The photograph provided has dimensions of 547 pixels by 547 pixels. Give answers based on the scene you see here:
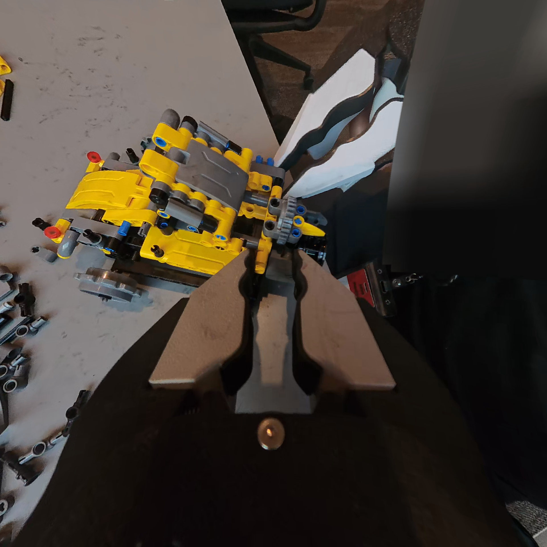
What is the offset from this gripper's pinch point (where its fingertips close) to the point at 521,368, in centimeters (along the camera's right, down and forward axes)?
(19.0, 8.8, 2.4)

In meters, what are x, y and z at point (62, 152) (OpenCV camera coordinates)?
(-0.189, -0.108, 0.205)

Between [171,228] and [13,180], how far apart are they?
0.18 metres

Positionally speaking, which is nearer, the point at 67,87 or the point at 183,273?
the point at 183,273

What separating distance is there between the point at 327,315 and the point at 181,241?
9.7cm

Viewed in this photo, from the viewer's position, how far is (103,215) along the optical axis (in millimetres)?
135

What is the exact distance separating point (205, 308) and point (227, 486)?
0.06 m

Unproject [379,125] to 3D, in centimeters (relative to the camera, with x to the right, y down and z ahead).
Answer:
(6.7, -9.4, 14.6)

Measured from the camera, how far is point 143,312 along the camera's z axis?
174 mm

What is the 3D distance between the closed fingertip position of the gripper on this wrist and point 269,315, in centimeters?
5.9

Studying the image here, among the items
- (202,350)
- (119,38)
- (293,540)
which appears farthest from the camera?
(119,38)

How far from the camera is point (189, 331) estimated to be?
0.259 feet

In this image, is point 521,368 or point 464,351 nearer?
point 521,368

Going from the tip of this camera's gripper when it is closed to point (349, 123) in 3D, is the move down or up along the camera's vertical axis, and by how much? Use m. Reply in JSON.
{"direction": "up", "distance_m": 0.109}

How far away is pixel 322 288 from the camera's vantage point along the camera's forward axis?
0.10 metres

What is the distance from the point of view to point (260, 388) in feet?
0.55

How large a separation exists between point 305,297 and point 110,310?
0.516 ft

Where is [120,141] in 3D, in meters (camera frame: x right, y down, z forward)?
(-0.144, -0.124, 0.216)

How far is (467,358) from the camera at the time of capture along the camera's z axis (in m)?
0.21

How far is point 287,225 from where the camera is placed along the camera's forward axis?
5.28 inches

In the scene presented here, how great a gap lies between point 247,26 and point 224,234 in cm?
106.2

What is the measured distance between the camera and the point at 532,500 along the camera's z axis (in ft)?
0.66

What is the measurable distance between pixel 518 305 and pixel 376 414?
0.20m

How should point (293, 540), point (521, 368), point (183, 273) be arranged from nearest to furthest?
1. point (293, 540)
2. point (183, 273)
3. point (521, 368)

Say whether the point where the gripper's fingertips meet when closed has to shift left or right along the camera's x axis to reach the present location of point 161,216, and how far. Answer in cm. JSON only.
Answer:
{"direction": "left", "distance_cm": 5.9}

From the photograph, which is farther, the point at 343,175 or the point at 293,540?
the point at 343,175

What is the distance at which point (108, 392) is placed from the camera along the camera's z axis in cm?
6.1
